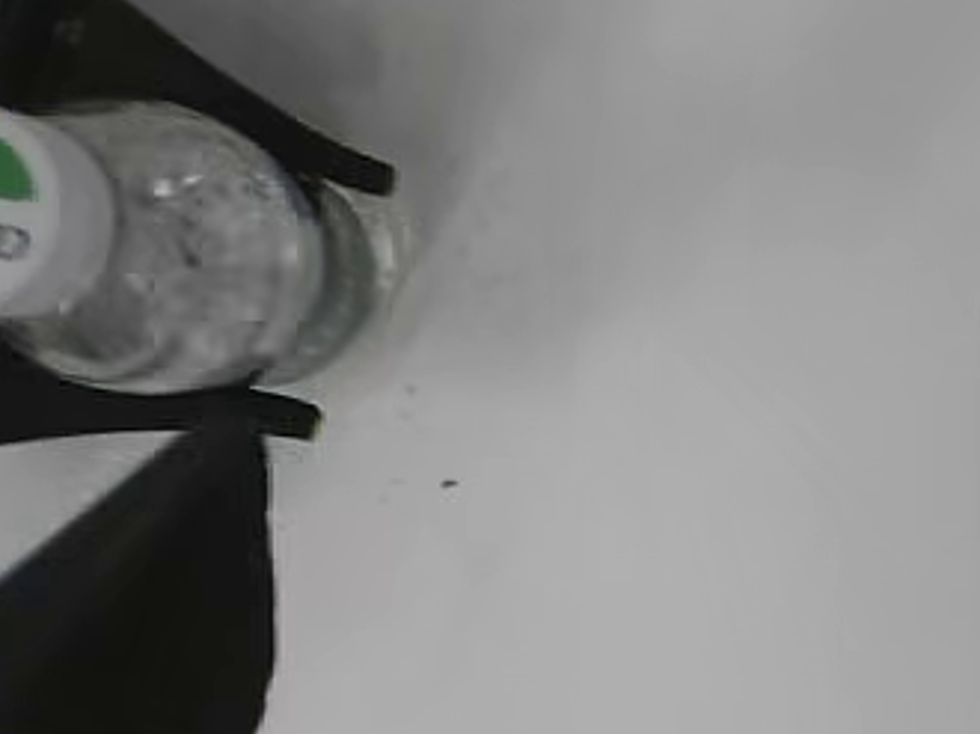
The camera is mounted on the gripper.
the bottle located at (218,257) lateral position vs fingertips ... Left: 8cm.
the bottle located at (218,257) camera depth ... 27cm.
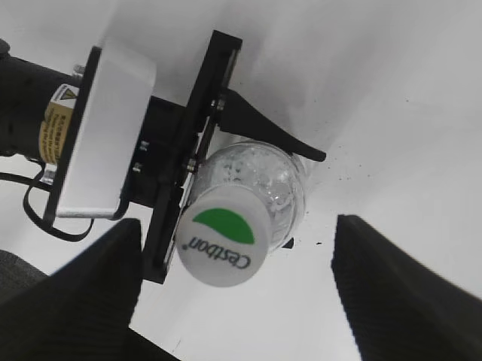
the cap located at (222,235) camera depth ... 12cm.
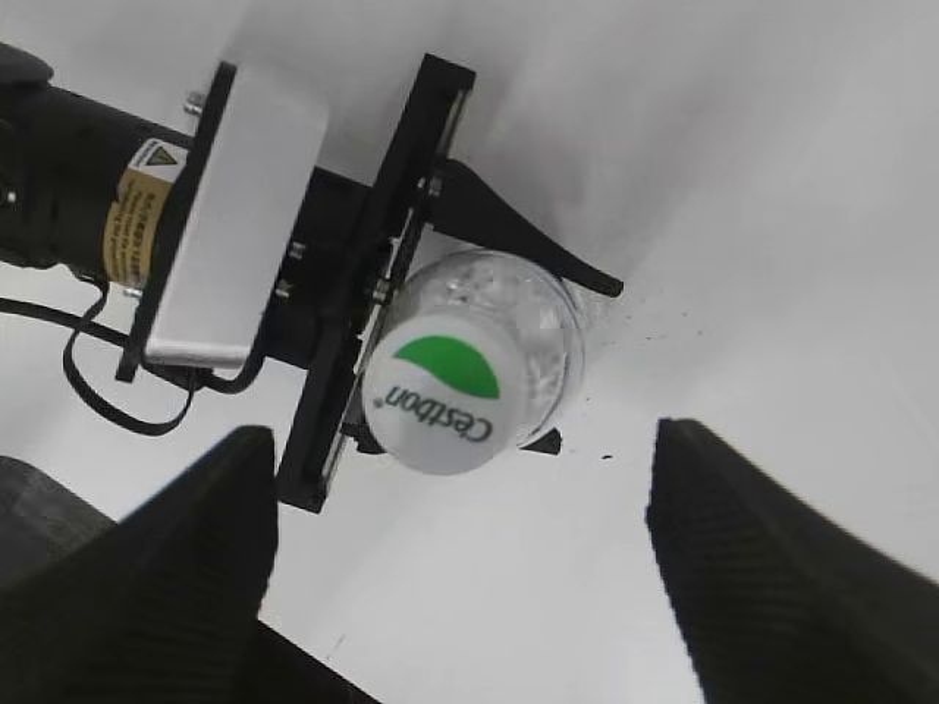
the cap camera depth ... 14cm.
